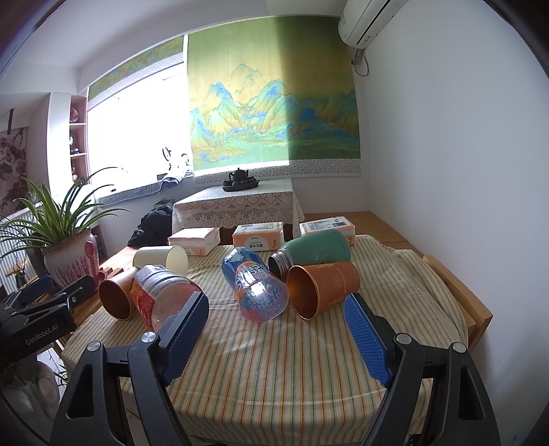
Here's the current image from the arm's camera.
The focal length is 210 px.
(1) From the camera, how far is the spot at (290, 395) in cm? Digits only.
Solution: 16
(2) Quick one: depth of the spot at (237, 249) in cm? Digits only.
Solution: 33
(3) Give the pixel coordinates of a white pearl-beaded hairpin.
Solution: Can't see any white pearl-beaded hairpin
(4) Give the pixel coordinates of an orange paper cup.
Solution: (116, 299)
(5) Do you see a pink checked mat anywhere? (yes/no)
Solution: No
